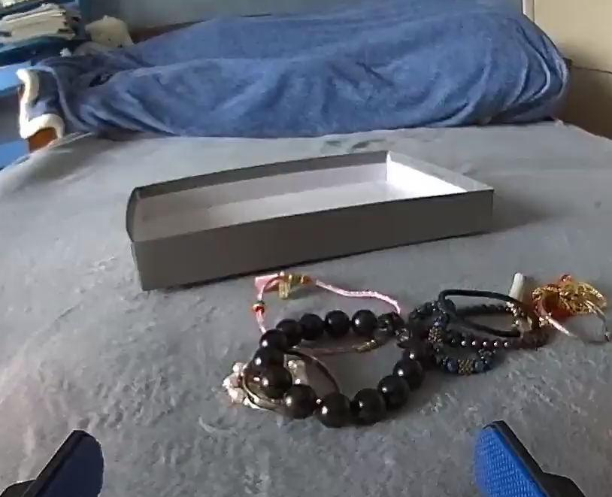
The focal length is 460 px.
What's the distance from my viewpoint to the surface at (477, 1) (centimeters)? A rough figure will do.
115
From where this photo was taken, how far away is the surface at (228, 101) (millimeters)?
1037
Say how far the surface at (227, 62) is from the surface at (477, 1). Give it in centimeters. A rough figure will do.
74
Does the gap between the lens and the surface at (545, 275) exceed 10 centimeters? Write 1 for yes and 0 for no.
1
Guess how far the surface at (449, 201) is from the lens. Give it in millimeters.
350
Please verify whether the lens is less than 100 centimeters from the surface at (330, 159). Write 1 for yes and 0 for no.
1
